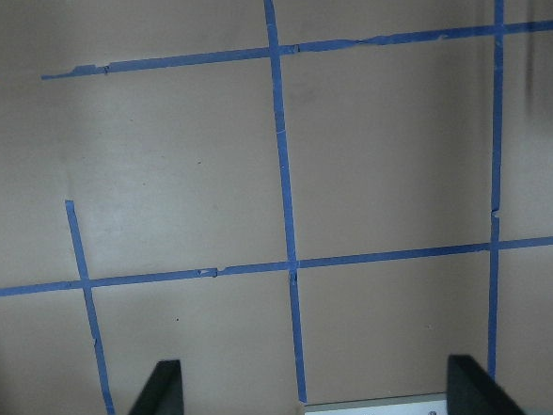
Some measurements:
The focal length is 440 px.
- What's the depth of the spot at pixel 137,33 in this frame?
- 46.0 centimeters
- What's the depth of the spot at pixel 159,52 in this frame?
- 46.4 centimeters
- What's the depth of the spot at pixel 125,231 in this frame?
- 50.9 centimeters
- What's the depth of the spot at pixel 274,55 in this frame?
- 46.5 centimeters
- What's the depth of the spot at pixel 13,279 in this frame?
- 52.2 centimeters
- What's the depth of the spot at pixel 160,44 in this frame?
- 46.3 centimeters
